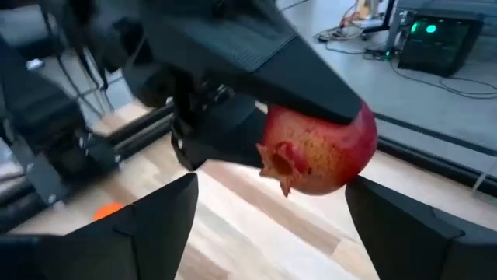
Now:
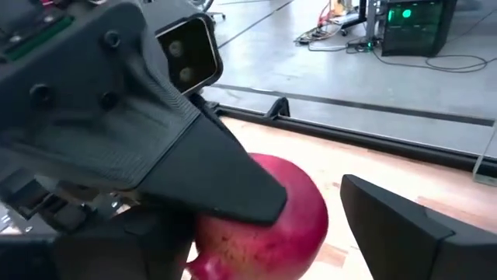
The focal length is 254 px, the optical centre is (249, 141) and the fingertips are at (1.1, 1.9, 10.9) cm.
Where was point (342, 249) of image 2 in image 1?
[335, 237]
